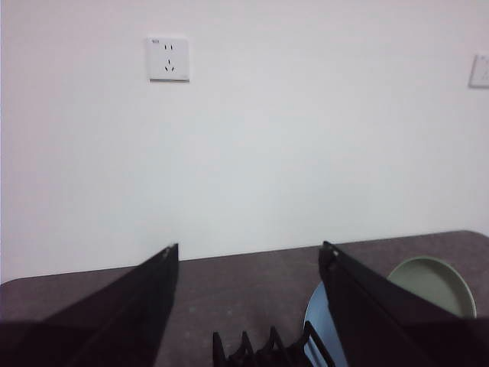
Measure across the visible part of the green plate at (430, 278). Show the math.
True size ≈ 13.6 cm
Opposite edges: (401, 263), (473, 299)
Apparent size = √((473 − 401)² + (299 − 263)²) = 80 px
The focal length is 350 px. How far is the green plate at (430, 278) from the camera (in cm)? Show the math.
Distance = focal length × true size ÷ apparent size = 350 × 13.6 ÷ 80 = 59.5 cm
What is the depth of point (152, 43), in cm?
74.2
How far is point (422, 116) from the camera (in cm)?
96.3
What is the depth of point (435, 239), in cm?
107.5
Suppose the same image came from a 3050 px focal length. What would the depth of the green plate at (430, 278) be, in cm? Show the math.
Distance = focal length × true size ÷ apparent size = 3050 × 13.6 ÷ 80 = 518.5 cm
